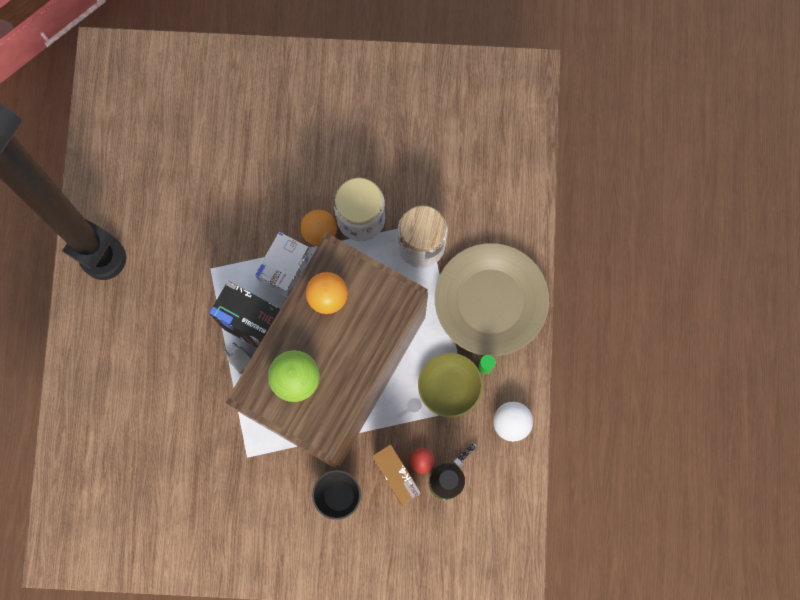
* **nearer item, point (x=40, y=157) vs the bowl @ (x=450, y=385):** bowl @ (x=450, y=385)
* **distance camera to point (x=164, y=345) (meters):** 2.14
* **the charger @ (x=238, y=358) distance from viewpoint (meters):** 2.11
* **the ball @ (x=513, y=421) depth from viewpoint (meters):** 2.05
* **distance the ball @ (x=513, y=421) to the cylinder @ (x=486, y=364) (meters):** 0.11
* **point (x=245, y=461) z distance from camera (meters):** 2.10
